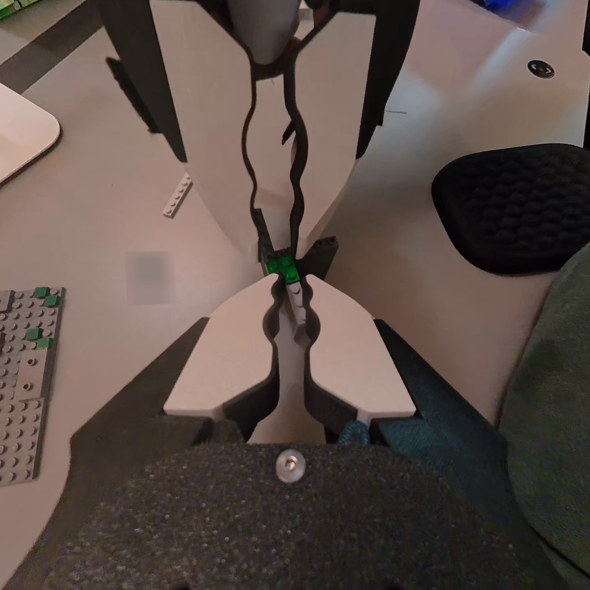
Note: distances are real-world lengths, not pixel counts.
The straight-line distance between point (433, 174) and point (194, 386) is 29.7 cm.
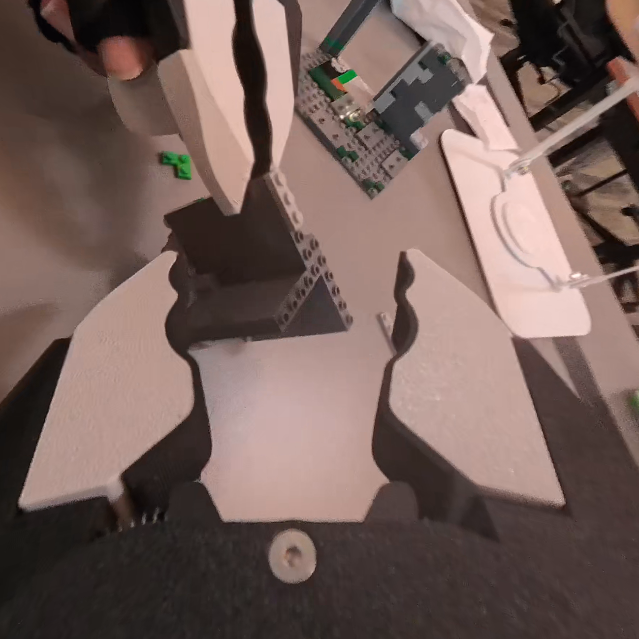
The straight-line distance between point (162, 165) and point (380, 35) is 32.9 cm.
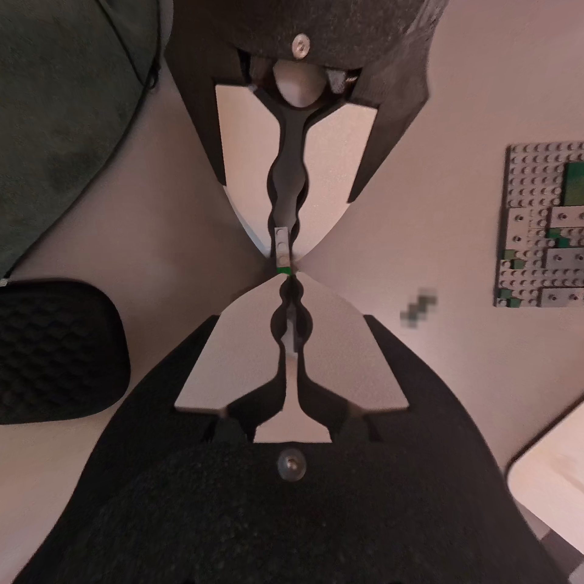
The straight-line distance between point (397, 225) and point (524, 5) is 17.7 cm.
